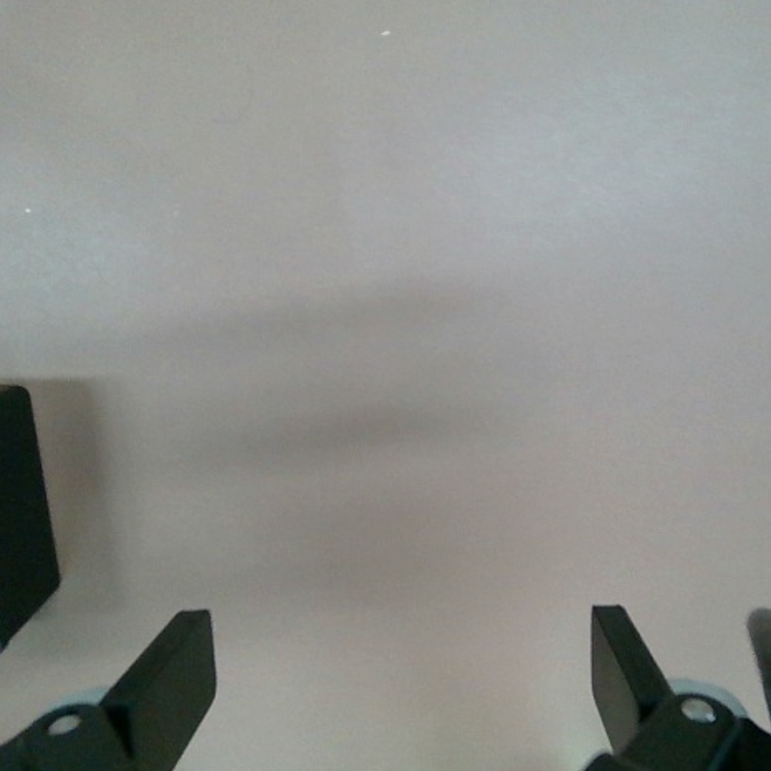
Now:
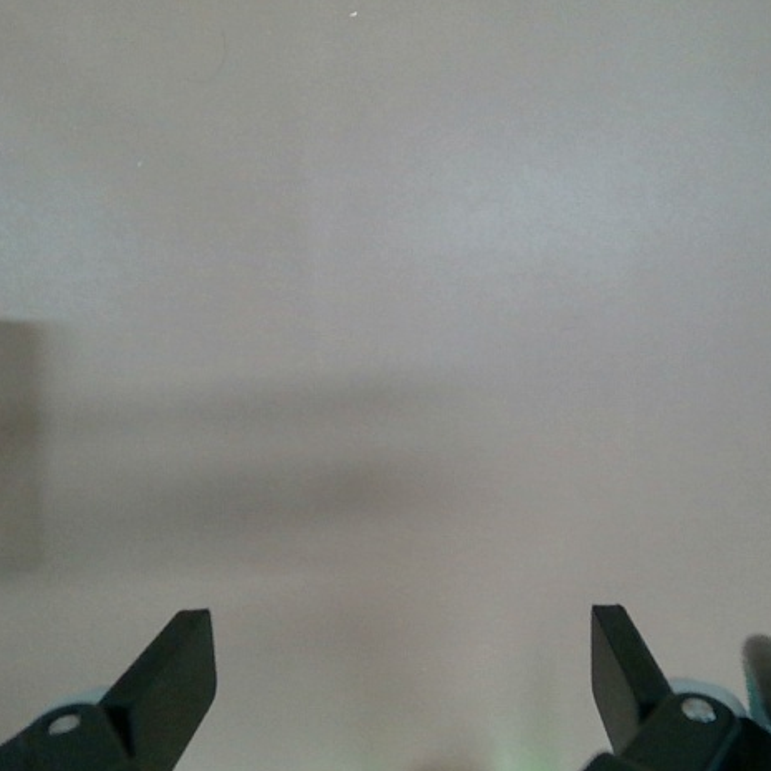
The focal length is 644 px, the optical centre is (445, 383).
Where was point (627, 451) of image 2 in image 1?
[701, 479]
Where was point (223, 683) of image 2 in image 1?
[302, 711]
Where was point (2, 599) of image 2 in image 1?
[89, 638]
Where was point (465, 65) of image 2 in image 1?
[509, 78]
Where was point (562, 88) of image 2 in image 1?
[620, 95]
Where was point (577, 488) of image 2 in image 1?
[649, 517]
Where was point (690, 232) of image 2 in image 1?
[768, 244]
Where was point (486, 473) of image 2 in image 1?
[552, 506]
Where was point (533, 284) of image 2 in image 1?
[594, 311]
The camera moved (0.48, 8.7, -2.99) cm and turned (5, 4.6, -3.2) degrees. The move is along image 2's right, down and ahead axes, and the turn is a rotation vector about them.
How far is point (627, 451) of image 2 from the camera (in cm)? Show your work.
Same point in image 1: (701, 479)
Lens distortion: small
With the camera's turn undone = (701, 479) rotated by (-5, -4.6, 3.2) degrees = (640, 547)
Disparity in y = 547 - 451 = 96 px
Pixels from centre = 547 - 383 = 164 px
Depth = (focal length · move down - pixels from centre · move ahead) / disparity = (644 · 8.7 - 164 · (-2.99)) / 96 = (5602.8 - (-490.36)) / 96 = 6093.16 / 96 = 63.5 cm
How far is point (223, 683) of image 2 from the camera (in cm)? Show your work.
Same point in image 1: (302, 711)
Lens distortion: small
With the camera's turn undone = (302, 711) rotated by (-5, -4.6, 3.2) degrees = (217, 783)
Disparity in y = 783 - 683 = 100 px
Pixels from centre = 783 - 383 = 400 px
Depth = (focal length · move down - pixels from centre · move ahead) / disparity = (644 · 8.7 - 400 · (-2.99)) / 100 = (5602.8 - (-1196)) / 100 = 6798.8 / 100 = 68.0 cm
